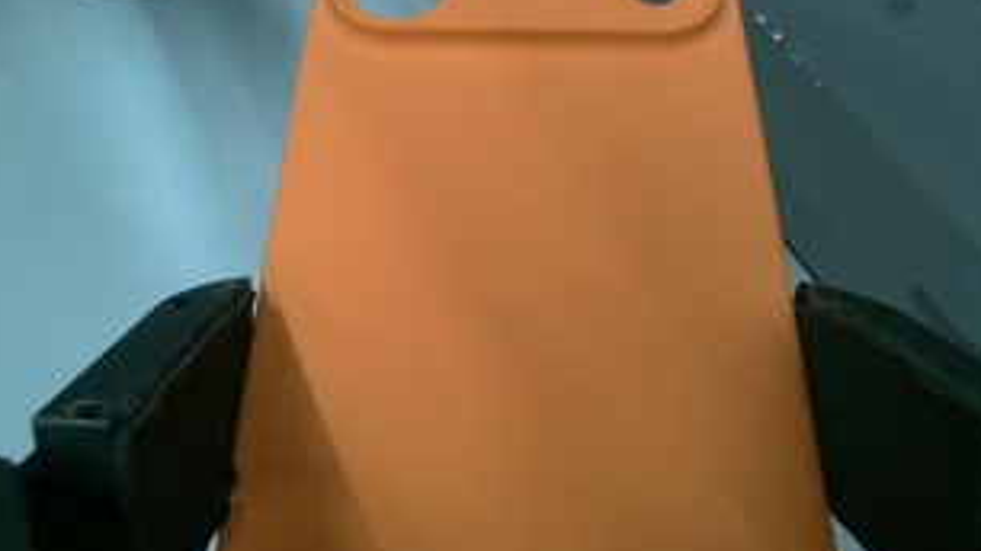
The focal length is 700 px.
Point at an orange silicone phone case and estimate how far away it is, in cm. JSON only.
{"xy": [527, 450], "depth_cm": 7.4}
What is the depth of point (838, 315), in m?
0.07
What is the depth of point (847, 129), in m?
0.19
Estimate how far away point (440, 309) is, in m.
0.08
